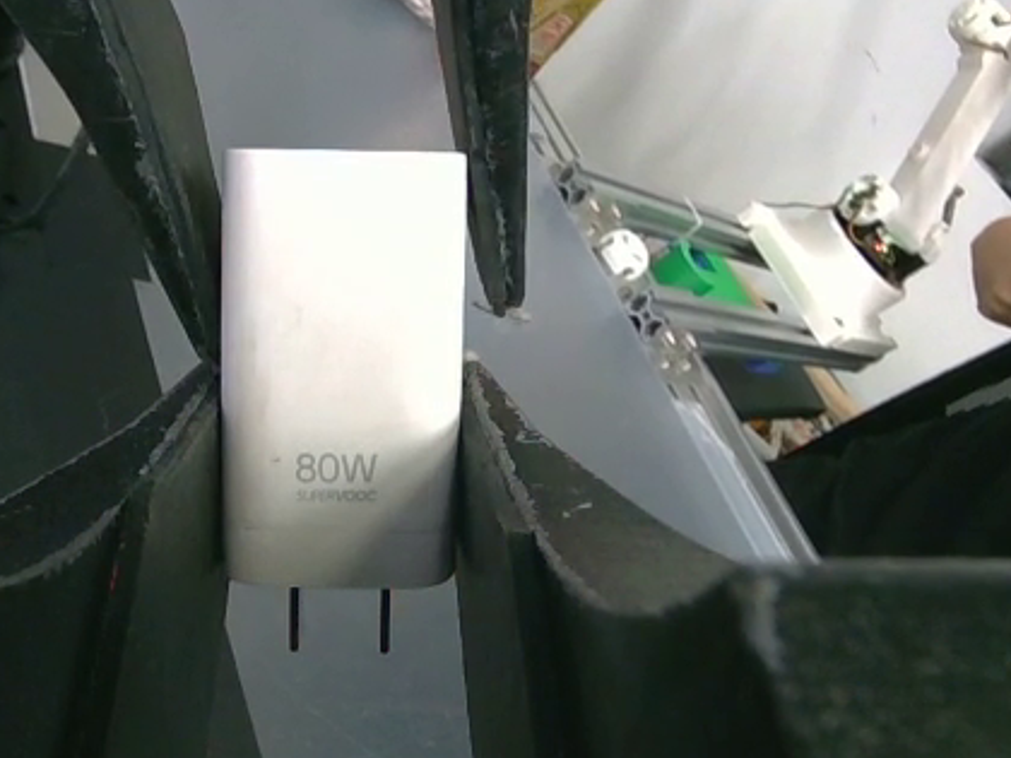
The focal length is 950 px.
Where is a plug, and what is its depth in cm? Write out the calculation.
Pixel: (343, 376)
Endpoints: (344, 150), (344, 588)
Size in the image = 588 - 150 = 438 px
Physical size ≈ 5.5 cm
Distance = focal length · physical size / size in the image = 950 · 5.5 / 438 = 11.9 cm
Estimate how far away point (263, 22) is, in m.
0.585
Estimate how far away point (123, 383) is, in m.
0.345
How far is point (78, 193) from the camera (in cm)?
39.0
